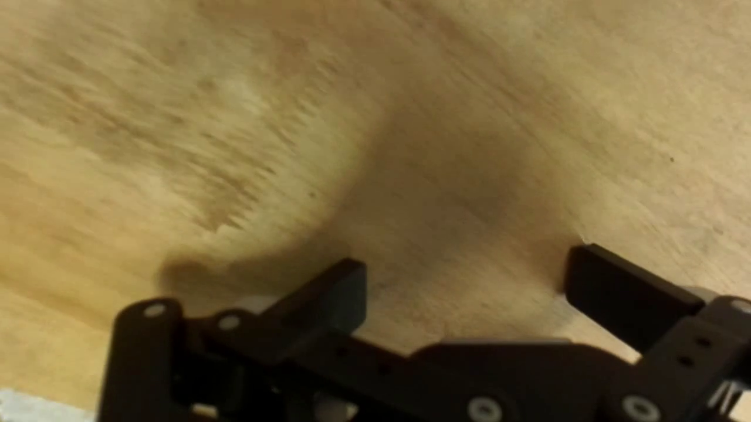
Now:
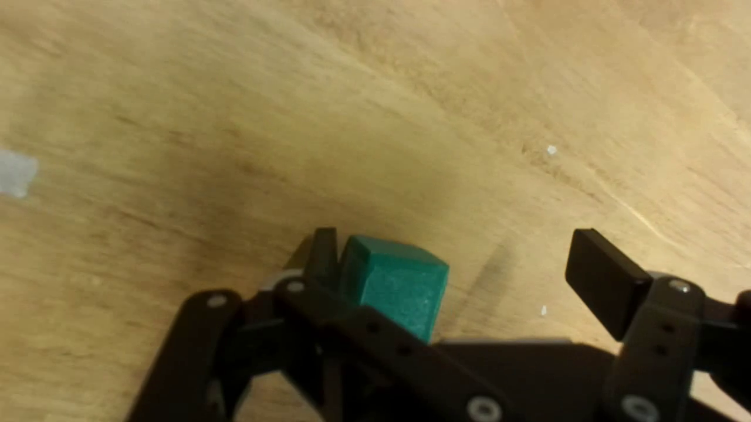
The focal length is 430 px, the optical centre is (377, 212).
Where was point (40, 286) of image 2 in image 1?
out of view
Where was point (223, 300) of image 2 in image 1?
on the gripper
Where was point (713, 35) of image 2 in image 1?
out of view
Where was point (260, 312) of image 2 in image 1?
on the gripper
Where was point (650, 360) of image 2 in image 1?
on the gripper
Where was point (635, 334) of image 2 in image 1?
on the gripper
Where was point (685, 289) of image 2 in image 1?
on the gripper
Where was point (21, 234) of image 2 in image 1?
out of view
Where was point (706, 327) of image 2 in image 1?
on the gripper
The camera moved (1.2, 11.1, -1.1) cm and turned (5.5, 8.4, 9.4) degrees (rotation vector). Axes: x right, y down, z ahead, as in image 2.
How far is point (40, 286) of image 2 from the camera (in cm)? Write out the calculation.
In image 1: out of view, so can't triangulate
Depth ≈ 13.3 cm
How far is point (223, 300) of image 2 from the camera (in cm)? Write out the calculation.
In image 1: it moves with the camera, so can't triangulate
Depth ≈ 10.5 cm
